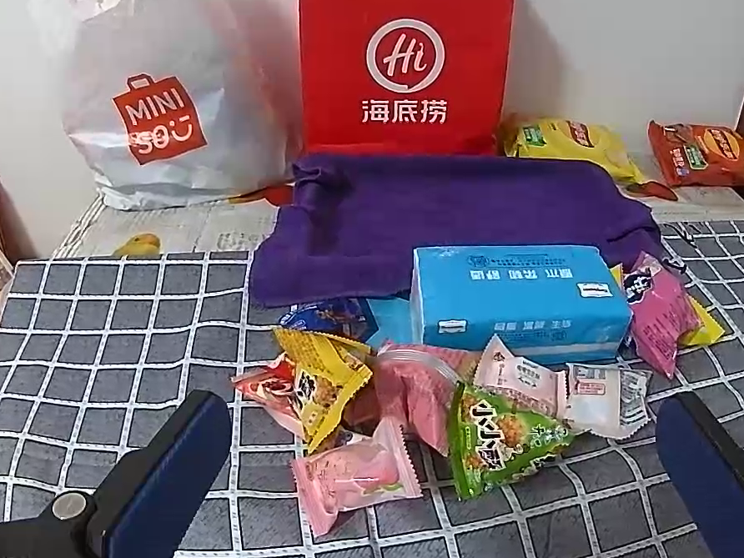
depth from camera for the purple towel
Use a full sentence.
The picture puts the purple towel at a depth of 51.7 centimeters.
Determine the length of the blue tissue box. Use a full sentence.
The longest side of the blue tissue box is approximately 15.7 centimeters.
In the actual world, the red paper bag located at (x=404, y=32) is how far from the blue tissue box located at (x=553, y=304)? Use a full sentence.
The vector from the red paper bag located at (x=404, y=32) to the blue tissue box located at (x=553, y=304) has a length of 32.9 centimeters.
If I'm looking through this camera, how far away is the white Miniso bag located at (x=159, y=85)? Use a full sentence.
The white Miniso bag located at (x=159, y=85) lies at roughly 44.1 centimeters from the camera.
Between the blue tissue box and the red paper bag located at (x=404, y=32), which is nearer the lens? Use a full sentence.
Comparing the red paper bag located at (x=404, y=32) and the blue tissue box, the smaller distance from the camera belongs to the blue tissue box.
